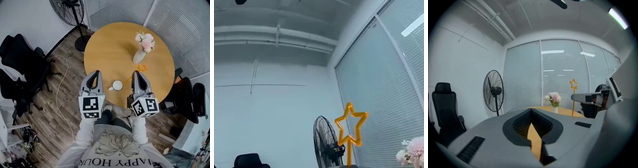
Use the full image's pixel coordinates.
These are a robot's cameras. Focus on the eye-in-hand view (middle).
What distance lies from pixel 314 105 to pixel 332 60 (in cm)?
93.2

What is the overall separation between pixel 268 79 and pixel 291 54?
74.0cm

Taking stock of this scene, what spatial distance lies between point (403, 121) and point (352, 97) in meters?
0.819

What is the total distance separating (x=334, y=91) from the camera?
6.463 feet

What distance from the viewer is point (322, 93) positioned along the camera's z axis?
2.001 m

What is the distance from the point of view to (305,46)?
200.3 cm

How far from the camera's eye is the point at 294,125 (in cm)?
156.6

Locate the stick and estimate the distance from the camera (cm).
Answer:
(350,124), 145.4 cm

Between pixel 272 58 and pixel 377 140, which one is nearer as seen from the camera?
pixel 377 140

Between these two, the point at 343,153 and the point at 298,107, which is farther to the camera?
the point at 298,107

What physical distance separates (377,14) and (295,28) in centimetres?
176.5

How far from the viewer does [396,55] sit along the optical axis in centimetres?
87.7

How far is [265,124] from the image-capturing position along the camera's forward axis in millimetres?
1486

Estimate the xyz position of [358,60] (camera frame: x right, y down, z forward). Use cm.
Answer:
(51.4, -33.9, 143.5)

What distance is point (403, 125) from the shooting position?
2.292 ft

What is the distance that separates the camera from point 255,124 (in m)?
1.454

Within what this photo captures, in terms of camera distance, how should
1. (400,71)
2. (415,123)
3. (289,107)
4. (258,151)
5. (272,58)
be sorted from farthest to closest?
(272,58) > (289,107) > (258,151) > (400,71) > (415,123)

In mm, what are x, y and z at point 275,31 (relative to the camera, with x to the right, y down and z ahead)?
(-679, -810, 1691)
